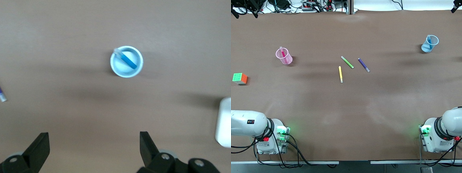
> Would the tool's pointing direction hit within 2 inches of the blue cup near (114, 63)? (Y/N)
N
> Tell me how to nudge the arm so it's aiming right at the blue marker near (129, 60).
3.5 inches to the right; 3.1 inches up
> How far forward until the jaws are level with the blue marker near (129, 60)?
13.0 inches
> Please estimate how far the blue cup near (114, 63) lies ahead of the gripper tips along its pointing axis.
12.8 inches
